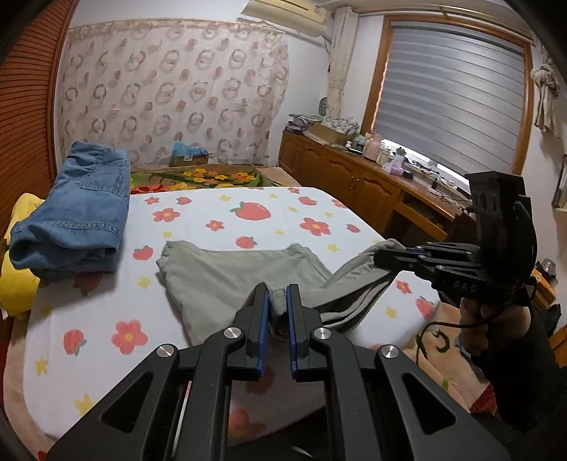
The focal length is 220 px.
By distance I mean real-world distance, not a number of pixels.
The vector from the point at (340, 306) to the point at (139, 83) has a length of 2135 mm.
Measured point to point, the point at (220, 149) and the point at (170, 163) are 514 mm apart.
Of the pair the point at (220, 149) and the point at (340, 306), the one farther out is the point at (220, 149).
Comparing the point at (170, 163) with the point at (269, 231), the nearer to the camera is the point at (269, 231).
The distance of the point at (269, 231) from the point at (125, 229) is about 263 mm.
